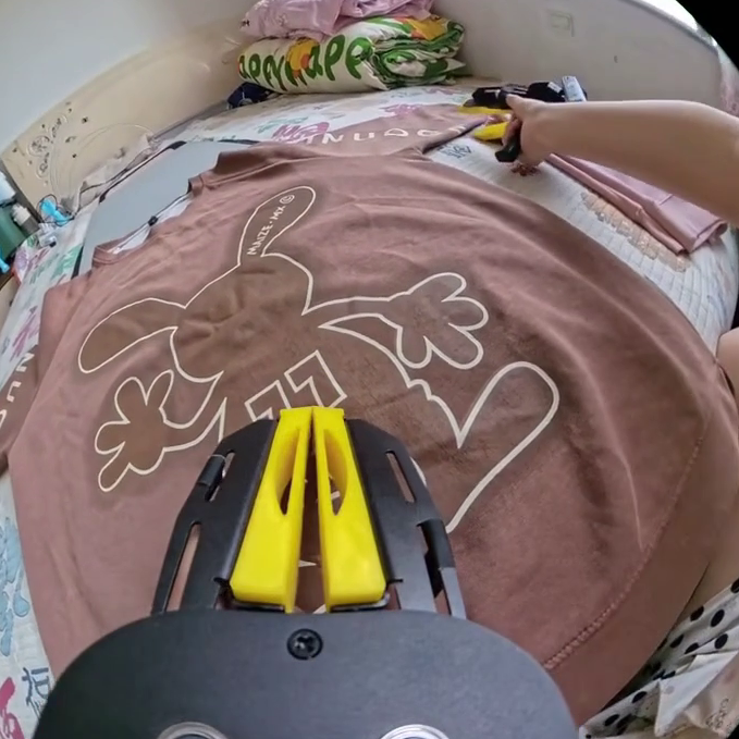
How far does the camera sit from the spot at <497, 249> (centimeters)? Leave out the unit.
30.3
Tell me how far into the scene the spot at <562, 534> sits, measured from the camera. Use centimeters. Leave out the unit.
16.3
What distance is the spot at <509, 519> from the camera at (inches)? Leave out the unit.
6.9
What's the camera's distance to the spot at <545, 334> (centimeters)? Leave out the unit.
24.2
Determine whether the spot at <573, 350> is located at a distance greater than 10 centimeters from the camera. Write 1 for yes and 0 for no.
1
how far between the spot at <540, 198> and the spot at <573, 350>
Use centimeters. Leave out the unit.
30.7
